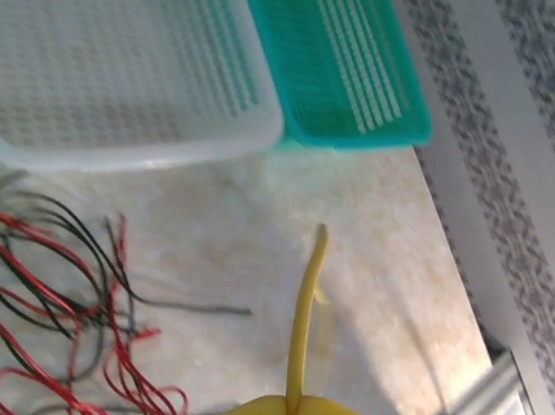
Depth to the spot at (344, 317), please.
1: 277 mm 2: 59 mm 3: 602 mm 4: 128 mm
3
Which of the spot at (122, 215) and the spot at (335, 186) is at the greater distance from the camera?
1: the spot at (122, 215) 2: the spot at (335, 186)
2
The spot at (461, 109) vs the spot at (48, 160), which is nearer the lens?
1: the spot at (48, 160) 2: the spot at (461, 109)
1
